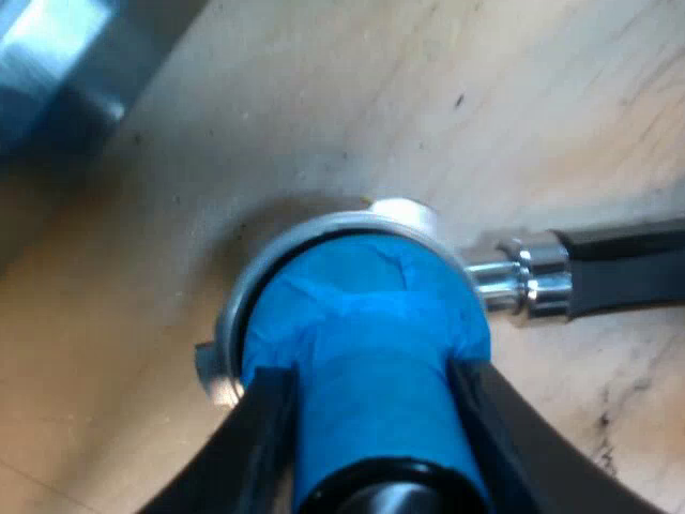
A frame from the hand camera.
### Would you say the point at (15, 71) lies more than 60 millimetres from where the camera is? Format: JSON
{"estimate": true}

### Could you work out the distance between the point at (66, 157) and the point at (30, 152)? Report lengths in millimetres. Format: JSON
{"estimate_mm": 13}

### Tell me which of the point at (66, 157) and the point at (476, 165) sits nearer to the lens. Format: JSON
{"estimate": "point at (66, 157)"}

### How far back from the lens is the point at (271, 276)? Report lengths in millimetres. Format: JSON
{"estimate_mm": 137}

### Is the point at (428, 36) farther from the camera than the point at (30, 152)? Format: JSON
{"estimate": true}

